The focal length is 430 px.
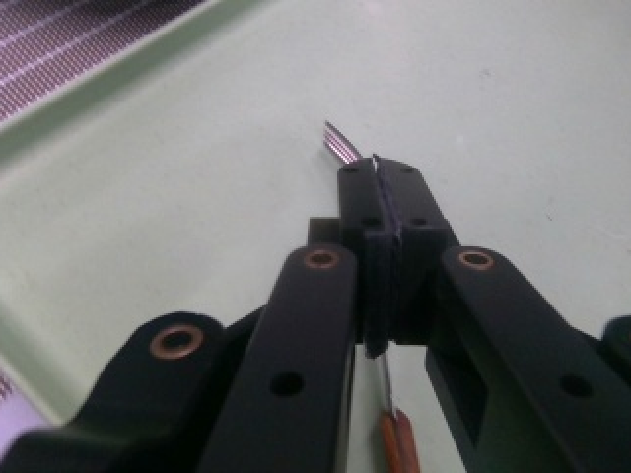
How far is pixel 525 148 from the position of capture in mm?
186

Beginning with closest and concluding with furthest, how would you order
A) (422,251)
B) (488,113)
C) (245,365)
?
(245,365)
(422,251)
(488,113)

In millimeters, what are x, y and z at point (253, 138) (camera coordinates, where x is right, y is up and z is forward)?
(-24, 38, 166)

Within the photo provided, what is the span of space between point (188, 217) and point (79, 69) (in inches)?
2.76

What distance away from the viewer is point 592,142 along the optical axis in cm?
19.4

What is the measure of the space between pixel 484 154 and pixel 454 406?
5.29 inches

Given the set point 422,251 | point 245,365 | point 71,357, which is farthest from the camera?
point 71,357

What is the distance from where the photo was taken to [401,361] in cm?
15.6

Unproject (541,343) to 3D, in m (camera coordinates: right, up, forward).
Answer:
(0.032, -0.015, 0.059)

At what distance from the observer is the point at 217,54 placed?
6.72 inches

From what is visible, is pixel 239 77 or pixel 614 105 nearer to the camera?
pixel 239 77

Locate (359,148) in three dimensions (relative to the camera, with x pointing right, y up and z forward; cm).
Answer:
(1.8, 3.6, 17.2)

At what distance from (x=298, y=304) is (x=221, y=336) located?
1.3 centimetres

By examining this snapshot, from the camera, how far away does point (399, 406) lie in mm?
152

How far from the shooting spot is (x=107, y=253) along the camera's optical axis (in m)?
0.15

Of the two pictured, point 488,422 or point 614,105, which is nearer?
point 488,422

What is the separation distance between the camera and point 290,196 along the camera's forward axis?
16.3 centimetres

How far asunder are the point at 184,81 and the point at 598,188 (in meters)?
0.19

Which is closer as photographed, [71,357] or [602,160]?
[71,357]

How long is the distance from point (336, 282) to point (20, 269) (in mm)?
120

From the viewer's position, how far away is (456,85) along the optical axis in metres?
0.19

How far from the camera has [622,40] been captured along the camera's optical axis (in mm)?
212

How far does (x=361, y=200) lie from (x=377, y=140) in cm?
8.5
